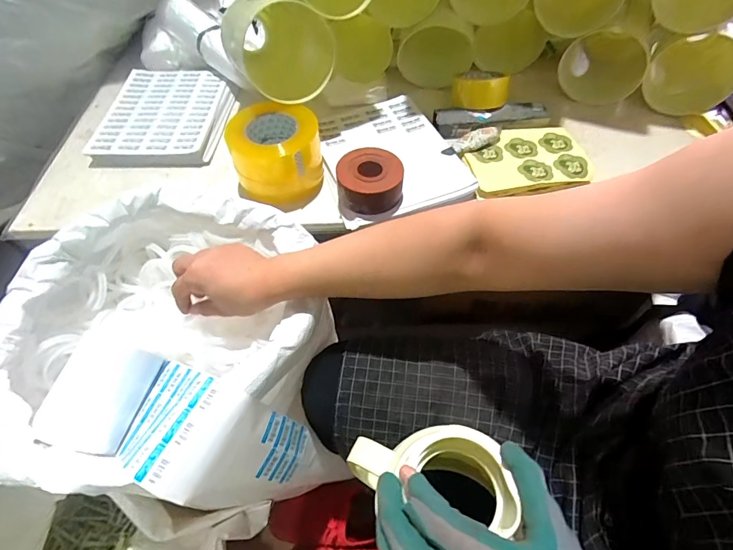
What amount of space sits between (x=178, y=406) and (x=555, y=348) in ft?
1.464

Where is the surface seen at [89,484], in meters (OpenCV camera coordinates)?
(-0.253, 0.192, 0.358)

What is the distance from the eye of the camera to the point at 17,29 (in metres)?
0.710

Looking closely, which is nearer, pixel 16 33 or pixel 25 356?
pixel 25 356

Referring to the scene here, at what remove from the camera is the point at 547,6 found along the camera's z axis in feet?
2.638

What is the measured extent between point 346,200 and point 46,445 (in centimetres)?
44.3

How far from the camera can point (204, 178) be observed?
0.675 meters

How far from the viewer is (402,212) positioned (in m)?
0.587

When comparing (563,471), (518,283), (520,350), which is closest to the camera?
(518,283)

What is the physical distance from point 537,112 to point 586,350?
0.429 metres

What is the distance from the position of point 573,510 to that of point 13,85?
44.93 inches

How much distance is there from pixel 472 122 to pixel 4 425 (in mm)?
747

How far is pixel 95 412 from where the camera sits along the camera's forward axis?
42.3 centimetres

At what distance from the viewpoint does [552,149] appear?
647 mm

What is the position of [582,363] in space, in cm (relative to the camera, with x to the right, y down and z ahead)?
(26.6, 10.9, 48.2)

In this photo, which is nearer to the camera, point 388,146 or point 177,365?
point 177,365

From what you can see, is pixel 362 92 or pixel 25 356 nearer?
pixel 25 356

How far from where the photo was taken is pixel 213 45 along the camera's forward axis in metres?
0.768

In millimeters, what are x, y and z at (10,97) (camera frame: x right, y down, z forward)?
(-706, -353, 775)

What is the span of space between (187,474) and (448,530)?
0.249 meters

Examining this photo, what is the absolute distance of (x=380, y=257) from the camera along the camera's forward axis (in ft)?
1.298

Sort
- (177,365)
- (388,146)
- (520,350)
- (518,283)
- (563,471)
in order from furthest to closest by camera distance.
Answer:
(388,146)
(520,350)
(177,365)
(563,471)
(518,283)

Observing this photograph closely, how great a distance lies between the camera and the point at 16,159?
841 mm
